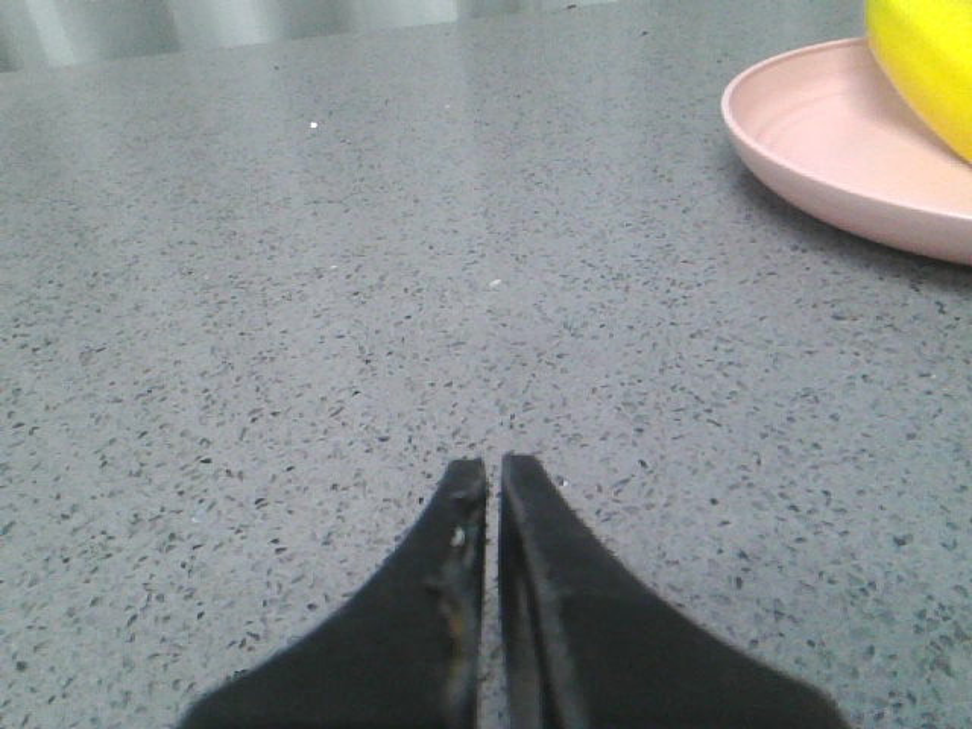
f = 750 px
- pre-approach fingertip alignment for the banana: right 16.6 cm, then up 7.6 cm
- wrist image vertical delta from the gripper axis to the plate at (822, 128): up 4.1 cm
- the plate left/right of gripper: right
- the plate z distance from camera: 32.3 cm
- forward distance from the jaw tips along the gripper's axis to the banana: 20.6 cm
